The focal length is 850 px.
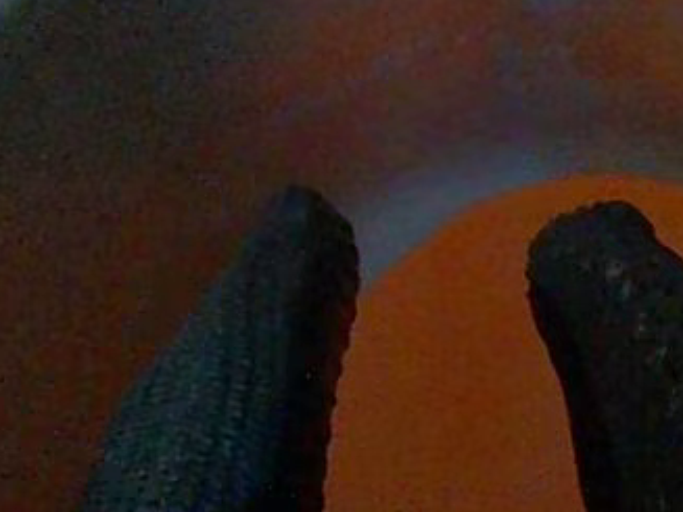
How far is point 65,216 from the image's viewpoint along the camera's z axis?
180 mm

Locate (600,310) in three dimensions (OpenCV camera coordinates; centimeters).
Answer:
(2.5, 0.5, 8.0)

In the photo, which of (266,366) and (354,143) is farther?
(354,143)

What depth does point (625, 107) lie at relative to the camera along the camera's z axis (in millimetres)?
299

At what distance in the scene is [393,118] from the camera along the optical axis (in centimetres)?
28.0

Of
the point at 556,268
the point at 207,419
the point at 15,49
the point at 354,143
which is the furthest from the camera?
the point at 354,143

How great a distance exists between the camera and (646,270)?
7.8cm

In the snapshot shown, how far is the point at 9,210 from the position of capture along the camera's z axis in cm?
16.7

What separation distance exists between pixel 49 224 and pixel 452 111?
155mm

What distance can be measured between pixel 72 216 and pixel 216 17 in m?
0.072

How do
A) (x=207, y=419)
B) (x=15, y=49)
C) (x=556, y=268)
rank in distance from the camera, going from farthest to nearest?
1. (x=15, y=49)
2. (x=556, y=268)
3. (x=207, y=419)

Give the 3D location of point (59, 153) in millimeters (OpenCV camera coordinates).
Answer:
(-59, -22, 179)

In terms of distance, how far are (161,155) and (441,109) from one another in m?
0.113

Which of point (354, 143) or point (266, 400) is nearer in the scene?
point (266, 400)

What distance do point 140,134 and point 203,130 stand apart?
2.3 centimetres

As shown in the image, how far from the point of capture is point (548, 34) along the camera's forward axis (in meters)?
0.280

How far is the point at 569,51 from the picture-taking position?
0.932 ft

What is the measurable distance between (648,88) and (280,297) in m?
0.253

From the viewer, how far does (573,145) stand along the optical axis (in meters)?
0.307

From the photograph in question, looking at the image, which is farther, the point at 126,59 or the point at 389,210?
the point at 389,210

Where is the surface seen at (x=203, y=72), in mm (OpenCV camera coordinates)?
(-36, -48, 220)

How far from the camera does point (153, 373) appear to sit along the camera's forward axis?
7.1cm

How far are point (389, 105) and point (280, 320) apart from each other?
0.209m
